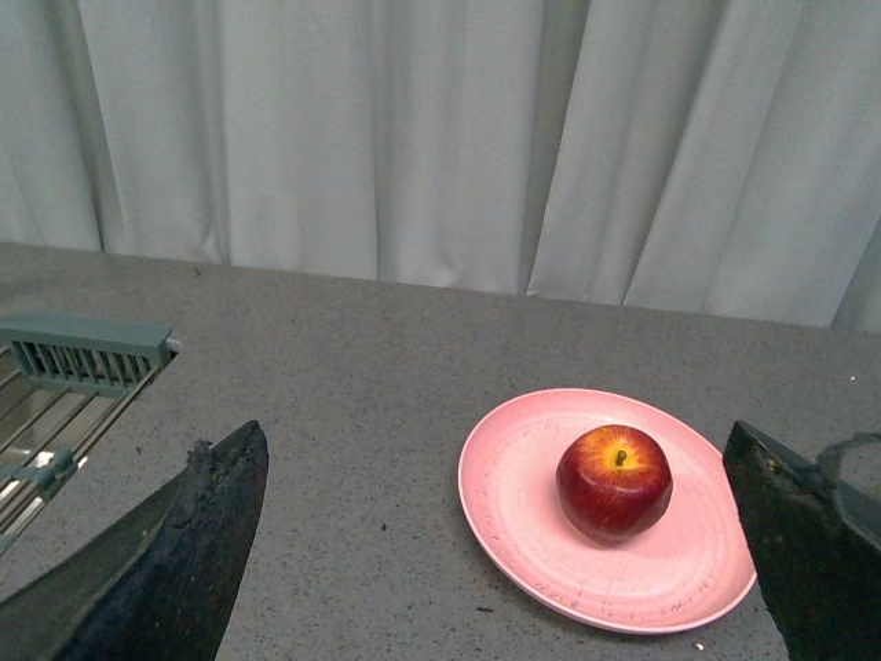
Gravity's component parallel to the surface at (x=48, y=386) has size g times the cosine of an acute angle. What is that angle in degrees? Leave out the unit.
89
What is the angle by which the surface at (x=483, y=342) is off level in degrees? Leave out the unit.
0
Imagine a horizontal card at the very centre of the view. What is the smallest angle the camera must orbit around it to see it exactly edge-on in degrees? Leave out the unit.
33
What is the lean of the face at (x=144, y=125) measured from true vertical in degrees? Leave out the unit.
4
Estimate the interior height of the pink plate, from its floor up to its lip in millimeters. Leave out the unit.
22
